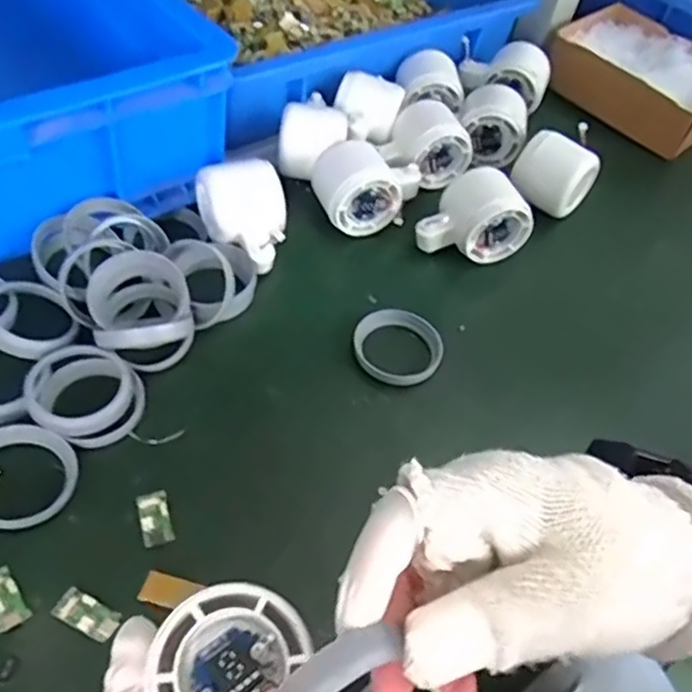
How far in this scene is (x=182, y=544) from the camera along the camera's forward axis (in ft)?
1.193

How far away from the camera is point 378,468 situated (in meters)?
0.419

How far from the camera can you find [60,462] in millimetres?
384

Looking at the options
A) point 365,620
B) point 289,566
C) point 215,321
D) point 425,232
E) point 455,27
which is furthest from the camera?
point 455,27

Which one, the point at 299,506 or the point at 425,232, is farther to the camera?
the point at 425,232

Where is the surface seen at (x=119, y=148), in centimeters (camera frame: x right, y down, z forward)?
(-15.5, -13.5, 45.6)

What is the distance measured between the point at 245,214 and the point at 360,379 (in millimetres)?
147

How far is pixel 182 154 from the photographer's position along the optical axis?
0.504 m

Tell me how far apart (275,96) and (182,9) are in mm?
101

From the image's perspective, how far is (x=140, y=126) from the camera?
1.501 feet

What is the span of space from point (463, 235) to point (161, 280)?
8.96 inches

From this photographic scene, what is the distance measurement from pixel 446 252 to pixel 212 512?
0.276 m

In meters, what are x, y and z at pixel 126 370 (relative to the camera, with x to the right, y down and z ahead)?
(-0.135, 0.015, 0.412)

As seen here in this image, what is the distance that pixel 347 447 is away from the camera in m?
0.423

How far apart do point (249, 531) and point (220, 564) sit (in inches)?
0.95

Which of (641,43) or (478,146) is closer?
(478,146)

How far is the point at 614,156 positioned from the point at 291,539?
52.5cm

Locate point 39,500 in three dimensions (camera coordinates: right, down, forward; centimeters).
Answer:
(-16.8, 8.5, 36.5)

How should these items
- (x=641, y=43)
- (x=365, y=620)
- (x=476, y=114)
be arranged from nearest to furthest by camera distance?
(x=365, y=620)
(x=476, y=114)
(x=641, y=43)

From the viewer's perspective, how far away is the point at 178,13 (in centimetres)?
48.3

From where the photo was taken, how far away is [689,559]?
23.5 cm

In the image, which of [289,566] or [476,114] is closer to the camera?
[289,566]

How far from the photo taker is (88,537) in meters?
0.357
